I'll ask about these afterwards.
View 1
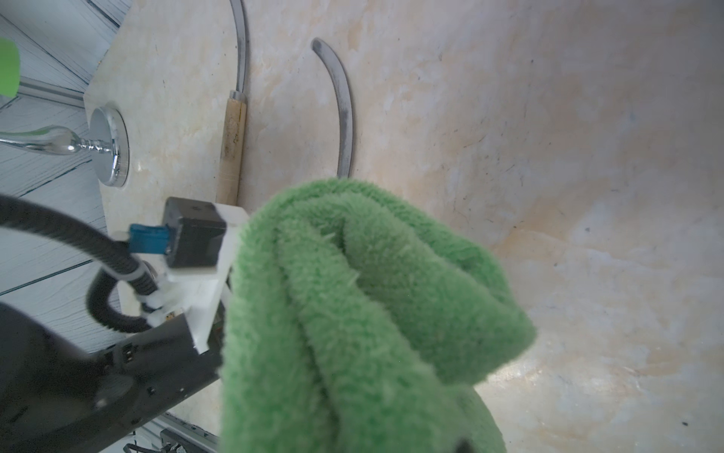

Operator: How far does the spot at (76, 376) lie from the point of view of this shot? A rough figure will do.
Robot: 12 cm
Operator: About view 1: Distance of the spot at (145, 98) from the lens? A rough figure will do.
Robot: 44 cm
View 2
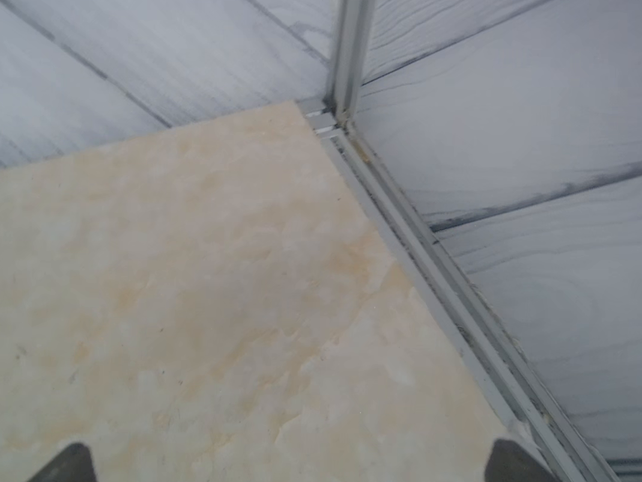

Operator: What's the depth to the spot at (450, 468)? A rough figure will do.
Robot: 27 cm
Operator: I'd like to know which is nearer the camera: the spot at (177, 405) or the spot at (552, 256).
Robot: the spot at (177, 405)
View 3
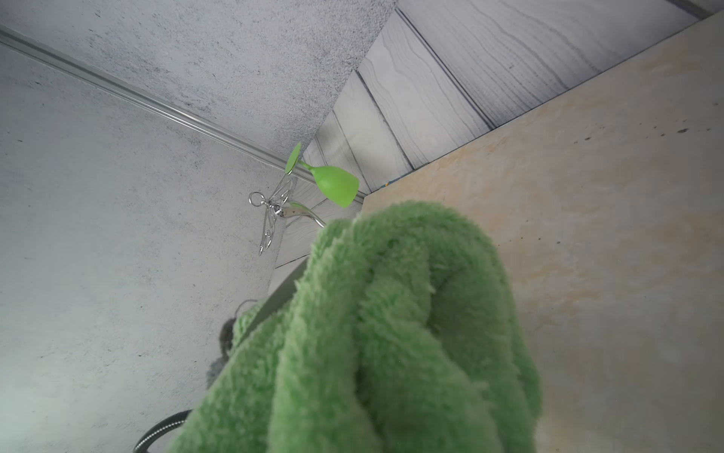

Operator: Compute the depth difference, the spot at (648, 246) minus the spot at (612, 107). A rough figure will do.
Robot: -6 cm
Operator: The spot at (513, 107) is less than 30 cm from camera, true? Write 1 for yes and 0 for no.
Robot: 0
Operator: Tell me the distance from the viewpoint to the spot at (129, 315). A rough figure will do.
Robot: 61 cm
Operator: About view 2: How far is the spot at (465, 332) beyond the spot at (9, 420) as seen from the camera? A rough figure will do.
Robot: 7 cm
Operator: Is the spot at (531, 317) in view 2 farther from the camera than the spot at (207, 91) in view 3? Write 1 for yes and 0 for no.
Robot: 0
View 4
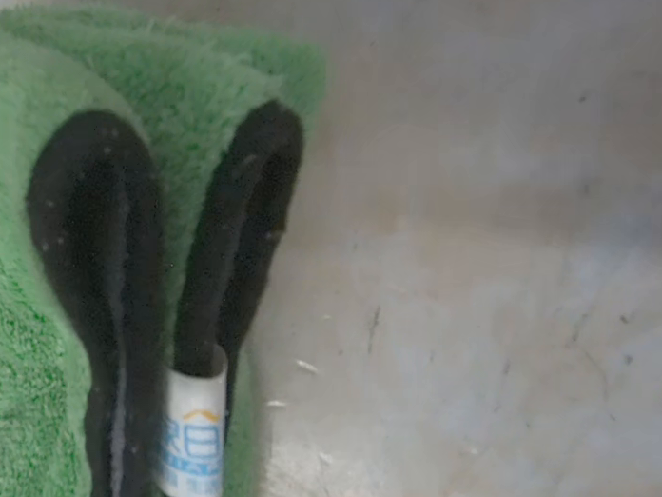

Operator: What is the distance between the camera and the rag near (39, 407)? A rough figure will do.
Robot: 14 cm
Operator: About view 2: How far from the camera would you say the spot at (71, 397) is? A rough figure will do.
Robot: 26 cm
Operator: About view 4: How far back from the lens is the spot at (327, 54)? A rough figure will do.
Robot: 16 cm
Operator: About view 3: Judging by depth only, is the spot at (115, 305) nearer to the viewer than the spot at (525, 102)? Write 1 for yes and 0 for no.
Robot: 0
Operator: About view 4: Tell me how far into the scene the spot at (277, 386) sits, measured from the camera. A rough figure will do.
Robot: 18 cm
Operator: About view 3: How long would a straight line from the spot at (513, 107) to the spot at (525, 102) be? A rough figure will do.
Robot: 2 cm
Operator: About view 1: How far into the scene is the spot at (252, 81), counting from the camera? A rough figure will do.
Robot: 29 cm
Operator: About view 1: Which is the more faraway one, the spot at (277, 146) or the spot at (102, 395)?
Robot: the spot at (277, 146)
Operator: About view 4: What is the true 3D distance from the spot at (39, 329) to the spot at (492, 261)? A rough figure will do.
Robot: 10 cm
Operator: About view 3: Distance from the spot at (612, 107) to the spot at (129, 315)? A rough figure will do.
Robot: 95 cm
